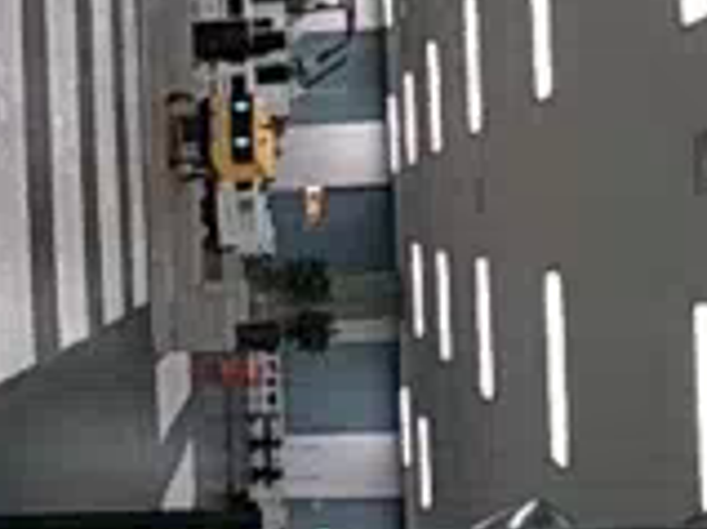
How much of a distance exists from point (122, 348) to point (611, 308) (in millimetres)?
2660

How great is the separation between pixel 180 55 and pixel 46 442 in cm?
471.8

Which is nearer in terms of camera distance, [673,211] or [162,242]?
[673,211]

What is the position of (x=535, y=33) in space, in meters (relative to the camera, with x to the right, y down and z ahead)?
(1.176, -1.543, 6.649)

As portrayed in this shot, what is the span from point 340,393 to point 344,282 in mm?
1225

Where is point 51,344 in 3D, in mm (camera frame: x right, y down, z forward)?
(-1211, 324, 3748)

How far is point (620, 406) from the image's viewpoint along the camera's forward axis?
5.40 metres

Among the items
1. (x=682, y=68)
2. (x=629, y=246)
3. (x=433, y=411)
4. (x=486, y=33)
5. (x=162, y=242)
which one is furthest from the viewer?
(x=433, y=411)

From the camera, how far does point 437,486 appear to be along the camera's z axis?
10.22m

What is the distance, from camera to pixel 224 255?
9.47m

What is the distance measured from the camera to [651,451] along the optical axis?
4993mm

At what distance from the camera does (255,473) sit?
34.914 ft

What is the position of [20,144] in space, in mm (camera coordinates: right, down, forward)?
(-1227, -442, 3404)

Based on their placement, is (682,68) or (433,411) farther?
(433,411)

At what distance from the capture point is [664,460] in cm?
482.6

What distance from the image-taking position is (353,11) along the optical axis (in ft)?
32.29

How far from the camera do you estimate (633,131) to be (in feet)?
16.44

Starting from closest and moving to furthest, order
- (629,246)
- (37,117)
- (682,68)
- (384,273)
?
(37,117) < (682,68) < (629,246) < (384,273)

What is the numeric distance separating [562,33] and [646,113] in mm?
1489

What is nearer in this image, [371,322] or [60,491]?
[60,491]

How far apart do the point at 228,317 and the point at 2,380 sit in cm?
357.7

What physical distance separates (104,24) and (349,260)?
6.14m

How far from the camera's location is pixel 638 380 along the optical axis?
5132mm
